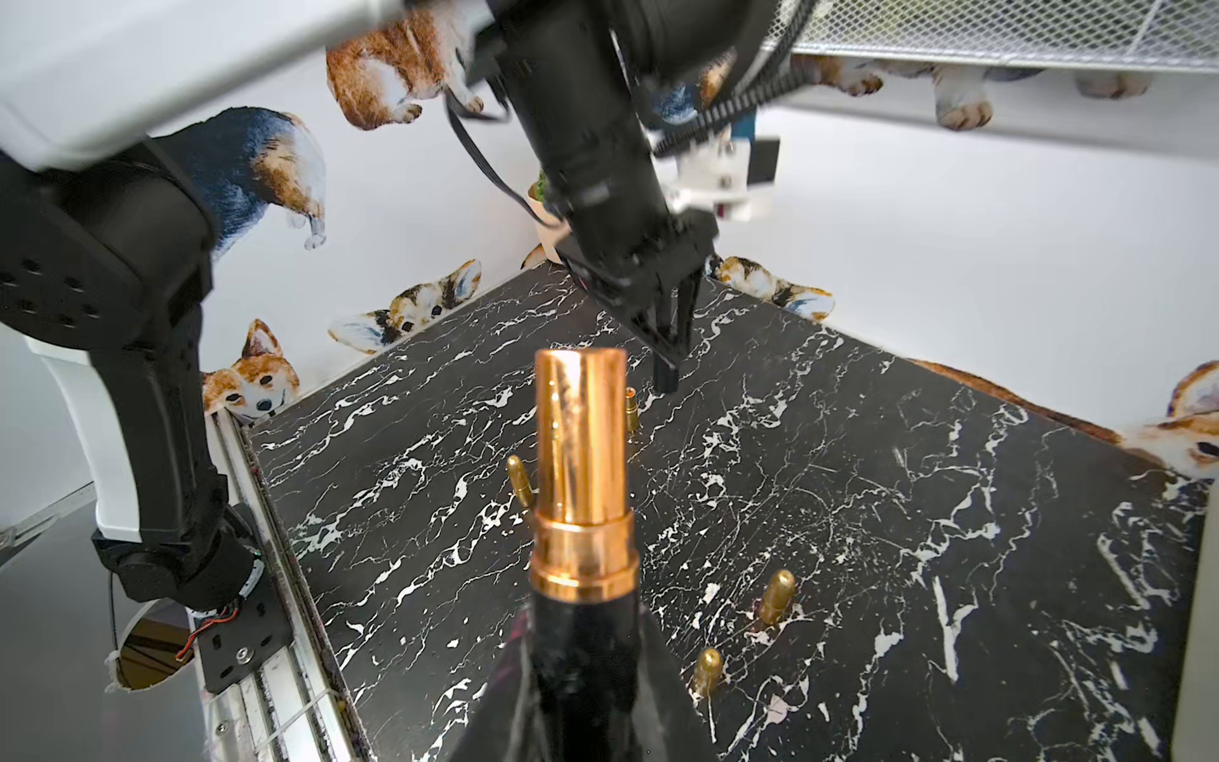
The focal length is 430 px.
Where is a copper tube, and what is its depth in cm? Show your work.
Position in the image: (586, 559)
Edges: (538, 475), (625, 475)
Size in pixels = 625 − 538 = 87 px
Actual size ≈ 1.4 cm
Depth = focal length × actual size / size in pixels = 430 × 1.4 / 87 = 6.9 cm
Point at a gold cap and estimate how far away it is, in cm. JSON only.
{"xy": [781, 588], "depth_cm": 33.2}
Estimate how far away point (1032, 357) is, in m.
0.49
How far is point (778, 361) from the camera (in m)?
0.59
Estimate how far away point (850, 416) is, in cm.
51.2
